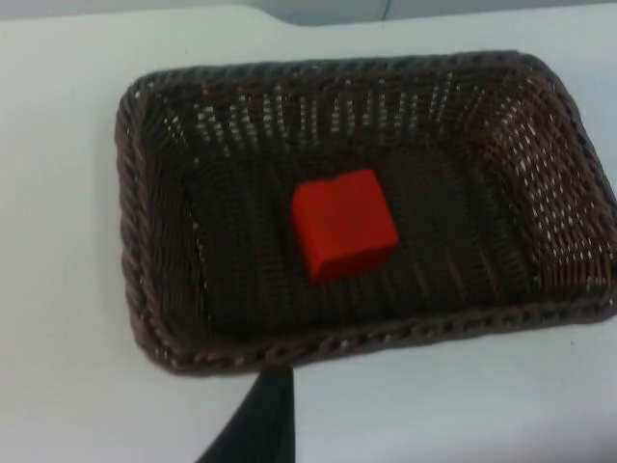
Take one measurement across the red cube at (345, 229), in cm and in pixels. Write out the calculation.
Physical size ≈ 6.2 cm
Edge pixels: (331, 179), (358, 272)
Size in the image = √((358 − 331)² + (272 − 179)²) = 97 px
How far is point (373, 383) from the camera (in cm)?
37.3
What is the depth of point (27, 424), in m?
0.338
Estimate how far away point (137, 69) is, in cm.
44.7
